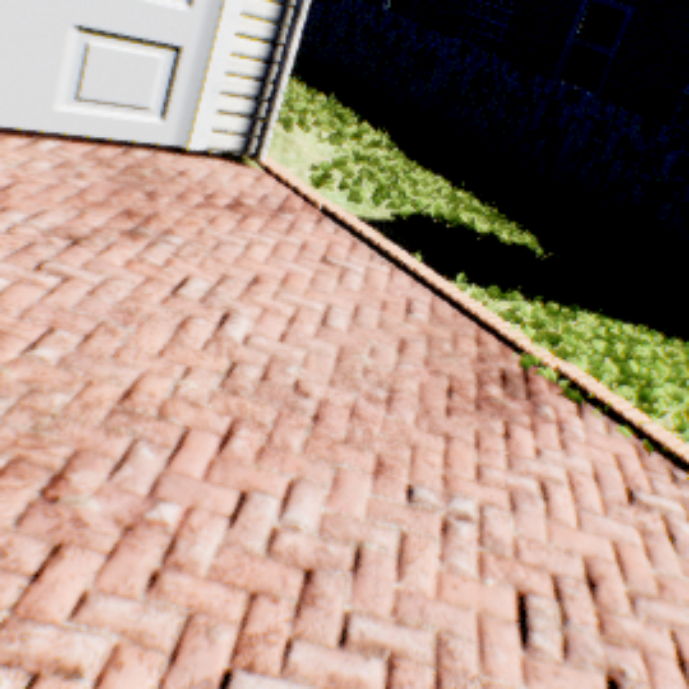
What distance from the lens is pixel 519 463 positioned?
13.8 ft

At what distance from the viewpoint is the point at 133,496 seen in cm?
316

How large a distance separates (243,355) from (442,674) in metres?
1.97

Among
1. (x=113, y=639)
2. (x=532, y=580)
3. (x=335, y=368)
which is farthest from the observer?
(x=335, y=368)

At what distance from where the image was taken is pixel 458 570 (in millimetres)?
3354

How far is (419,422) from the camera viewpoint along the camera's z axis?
4.26 metres

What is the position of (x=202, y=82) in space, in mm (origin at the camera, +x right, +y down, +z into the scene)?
(-1160, -2176, 6596)

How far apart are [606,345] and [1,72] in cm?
470

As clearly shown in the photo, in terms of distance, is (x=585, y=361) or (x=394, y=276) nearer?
(x=585, y=361)

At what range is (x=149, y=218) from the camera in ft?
18.0

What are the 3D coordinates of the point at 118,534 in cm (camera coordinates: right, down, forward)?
(-77, 64, 298)

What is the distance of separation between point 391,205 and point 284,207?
112cm

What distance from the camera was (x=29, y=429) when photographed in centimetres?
330

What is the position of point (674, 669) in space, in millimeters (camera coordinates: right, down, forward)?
(1277, 1230, 3236)

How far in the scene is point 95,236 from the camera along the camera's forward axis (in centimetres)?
500

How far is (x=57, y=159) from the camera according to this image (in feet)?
19.4

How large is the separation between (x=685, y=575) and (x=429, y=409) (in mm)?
1445

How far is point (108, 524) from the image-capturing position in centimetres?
300

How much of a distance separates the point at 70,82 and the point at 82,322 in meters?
2.75

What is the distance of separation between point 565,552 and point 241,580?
151 cm

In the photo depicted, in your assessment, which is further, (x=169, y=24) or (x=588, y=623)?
(x=169, y=24)

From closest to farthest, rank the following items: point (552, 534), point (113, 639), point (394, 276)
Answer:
point (113, 639) → point (552, 534) → point (394, 276)

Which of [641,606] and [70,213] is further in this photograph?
[70,213]
